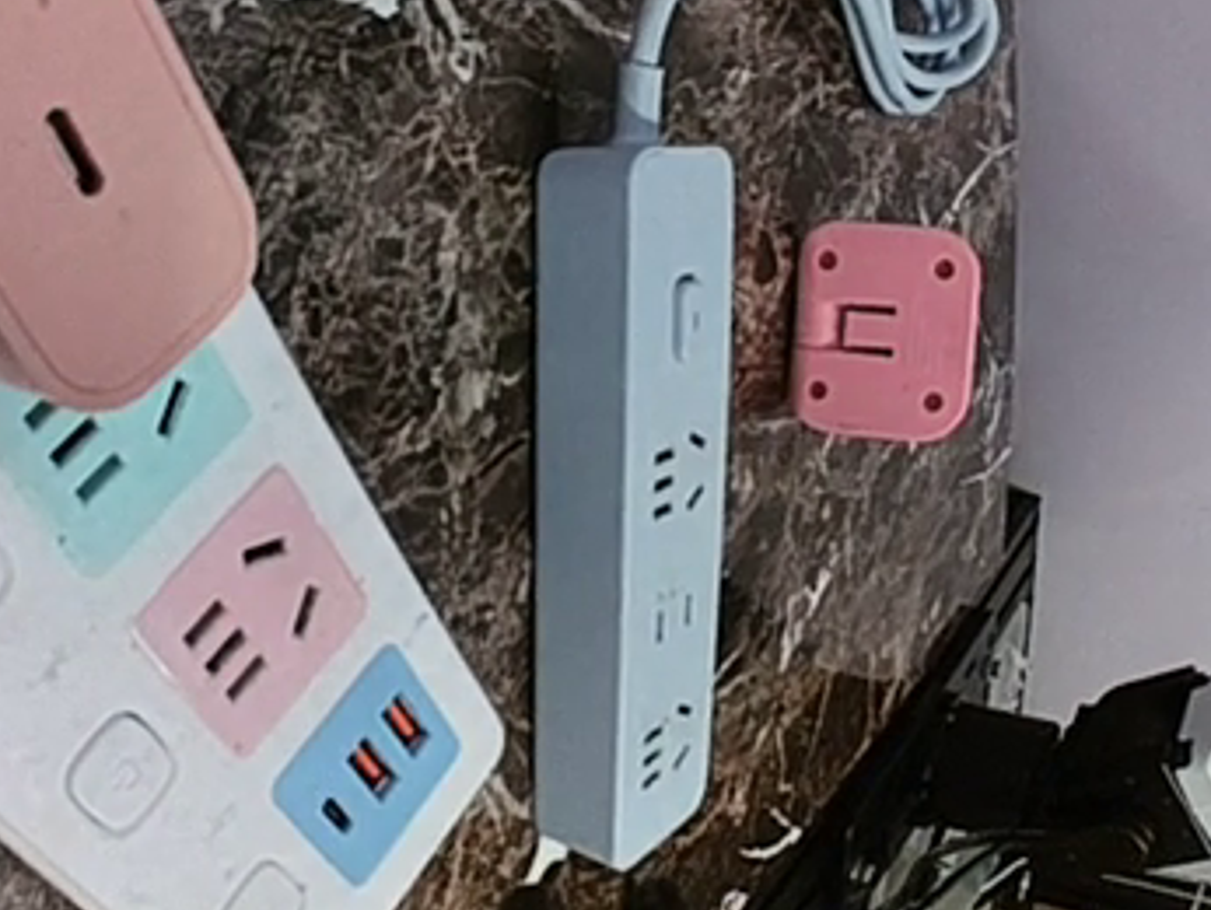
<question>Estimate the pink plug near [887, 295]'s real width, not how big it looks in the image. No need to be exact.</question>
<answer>Close to 54 mm.</answer>
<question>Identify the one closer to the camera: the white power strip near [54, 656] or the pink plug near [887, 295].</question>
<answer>The white power strip is closest.</answer>
